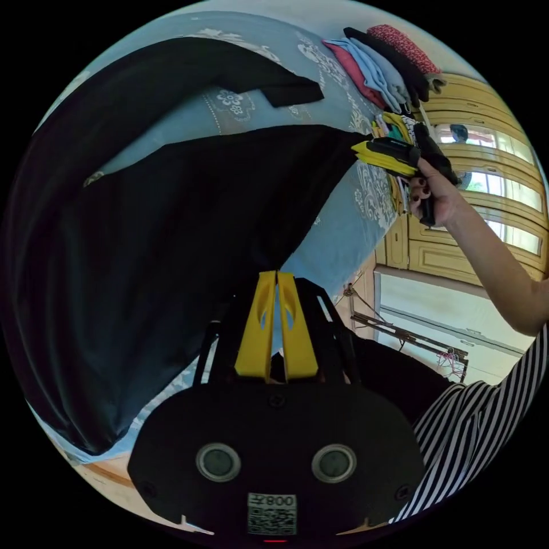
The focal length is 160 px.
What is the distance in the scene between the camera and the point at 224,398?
47 millimetres

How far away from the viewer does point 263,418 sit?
42 mm

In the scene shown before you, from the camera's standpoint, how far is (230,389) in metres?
0.05

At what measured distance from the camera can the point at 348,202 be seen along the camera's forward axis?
0.33 metres

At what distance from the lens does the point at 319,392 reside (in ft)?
0.16

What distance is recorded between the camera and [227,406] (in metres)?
0.04

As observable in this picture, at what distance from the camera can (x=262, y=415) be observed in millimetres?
43

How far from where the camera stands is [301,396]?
1.89 inches
